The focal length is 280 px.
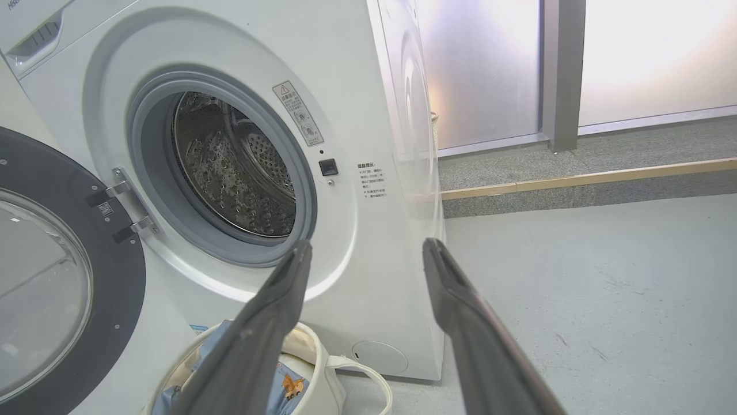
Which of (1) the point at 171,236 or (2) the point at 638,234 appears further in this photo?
(2) the point at 638,234

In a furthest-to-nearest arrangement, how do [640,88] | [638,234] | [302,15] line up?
[640,88]
[638,234]
[302,15]

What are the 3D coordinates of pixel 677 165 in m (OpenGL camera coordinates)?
(0.931, 0.122, -0.792)

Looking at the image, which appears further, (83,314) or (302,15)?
(83,314)

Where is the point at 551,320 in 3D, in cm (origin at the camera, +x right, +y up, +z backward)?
(40.9, -25.1, -60.9)

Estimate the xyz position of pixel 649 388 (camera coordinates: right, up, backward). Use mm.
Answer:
(486, -310, -447)

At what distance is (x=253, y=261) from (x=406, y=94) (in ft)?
1.259

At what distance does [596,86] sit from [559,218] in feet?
1.824

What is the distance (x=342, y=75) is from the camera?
0.296 meters

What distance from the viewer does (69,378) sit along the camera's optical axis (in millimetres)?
403

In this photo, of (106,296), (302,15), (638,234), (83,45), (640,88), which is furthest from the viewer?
(640,88)

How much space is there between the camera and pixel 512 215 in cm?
97.6

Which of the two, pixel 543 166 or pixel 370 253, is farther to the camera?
pixel 543 166

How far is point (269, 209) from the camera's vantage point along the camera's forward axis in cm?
78.2

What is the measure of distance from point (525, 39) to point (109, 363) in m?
1.473

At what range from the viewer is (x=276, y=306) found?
75mm

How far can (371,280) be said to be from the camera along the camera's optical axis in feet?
1.415

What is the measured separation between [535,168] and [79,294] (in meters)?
1.221

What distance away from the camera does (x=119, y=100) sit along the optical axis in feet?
1.342

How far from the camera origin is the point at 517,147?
1.167 meters

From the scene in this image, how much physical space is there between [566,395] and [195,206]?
2.491ft

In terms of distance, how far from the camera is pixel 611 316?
0.577 meters

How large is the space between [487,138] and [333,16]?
44.37 inches
